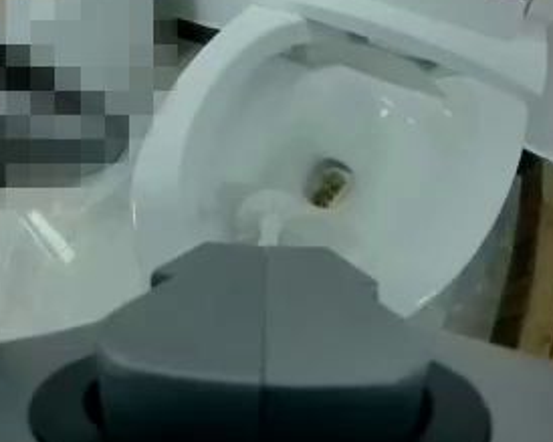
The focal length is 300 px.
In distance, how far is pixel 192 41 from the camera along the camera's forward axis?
92.6 cm

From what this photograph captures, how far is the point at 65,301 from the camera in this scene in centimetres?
63.2

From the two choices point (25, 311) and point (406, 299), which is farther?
point (25, 311)

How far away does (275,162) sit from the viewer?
0.474m

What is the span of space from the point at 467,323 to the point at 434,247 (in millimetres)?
442

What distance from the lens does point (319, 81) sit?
0.453 metres

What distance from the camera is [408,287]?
23.4 cm

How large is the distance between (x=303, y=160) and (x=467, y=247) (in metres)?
0.325

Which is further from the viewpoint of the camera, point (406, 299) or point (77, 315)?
point (77, 315)

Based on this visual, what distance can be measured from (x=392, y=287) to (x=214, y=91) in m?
0.264

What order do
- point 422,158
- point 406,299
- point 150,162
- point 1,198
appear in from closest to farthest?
point 406,299, point 150,162, point 422,158, point 1,198

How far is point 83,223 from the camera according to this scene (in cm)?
68.9

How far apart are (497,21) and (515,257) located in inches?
20.62

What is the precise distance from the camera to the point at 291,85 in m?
0.448

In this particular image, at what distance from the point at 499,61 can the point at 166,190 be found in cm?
38.7

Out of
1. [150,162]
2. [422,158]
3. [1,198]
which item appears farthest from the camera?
[1,198]

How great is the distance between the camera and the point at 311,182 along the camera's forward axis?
21.46 inches

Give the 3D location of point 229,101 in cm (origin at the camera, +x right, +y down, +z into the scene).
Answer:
(-5.9, -14.7, 35.5)

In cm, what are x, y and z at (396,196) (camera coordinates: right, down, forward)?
(16.9, -3.1, 41.6)

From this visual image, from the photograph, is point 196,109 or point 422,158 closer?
point 196,109

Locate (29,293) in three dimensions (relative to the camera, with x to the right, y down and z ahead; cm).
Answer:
(-59.8, 20.4, 63.1)

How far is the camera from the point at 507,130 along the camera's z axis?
0.912 ft

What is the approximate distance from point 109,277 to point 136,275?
6.5 centimetres
